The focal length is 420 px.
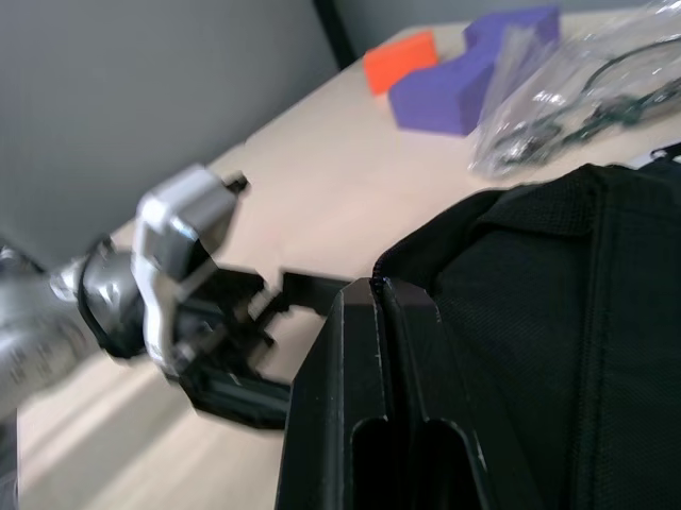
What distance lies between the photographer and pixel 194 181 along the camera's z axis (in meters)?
0.181

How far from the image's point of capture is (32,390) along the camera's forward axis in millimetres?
233

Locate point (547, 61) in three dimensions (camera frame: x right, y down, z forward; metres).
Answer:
(0.226, -0.209, 0.450)

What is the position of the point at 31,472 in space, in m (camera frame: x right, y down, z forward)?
(-0.233, 0.166, 0.312)

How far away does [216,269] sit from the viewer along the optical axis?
22.9cm

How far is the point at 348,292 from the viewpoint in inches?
3.37

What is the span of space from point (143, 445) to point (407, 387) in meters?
0.297

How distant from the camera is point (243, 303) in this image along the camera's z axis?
0.225 meters

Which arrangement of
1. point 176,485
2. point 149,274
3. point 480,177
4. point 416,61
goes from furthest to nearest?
point 416,61 > point 480,177 > point 176,485 > point 149,274

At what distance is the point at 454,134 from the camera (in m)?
0.442

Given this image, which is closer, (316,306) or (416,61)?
(316,306)

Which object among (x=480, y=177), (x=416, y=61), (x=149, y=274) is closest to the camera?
(x=149, y=274)

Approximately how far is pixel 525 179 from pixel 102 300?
32.7 cm

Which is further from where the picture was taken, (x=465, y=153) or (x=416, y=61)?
(x=416, y=61)

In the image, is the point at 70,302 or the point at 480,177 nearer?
the point at 70,302

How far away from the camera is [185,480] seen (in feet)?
0.842

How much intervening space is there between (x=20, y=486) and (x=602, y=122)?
1.810ft

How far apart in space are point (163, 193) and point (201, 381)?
9.4 cm

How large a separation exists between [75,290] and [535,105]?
42.5 cm

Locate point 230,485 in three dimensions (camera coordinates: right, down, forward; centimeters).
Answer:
(-6.4, 13.6, 24.2)

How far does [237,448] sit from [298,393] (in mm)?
228

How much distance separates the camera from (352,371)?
6.2cm

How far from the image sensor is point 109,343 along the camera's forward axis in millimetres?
241
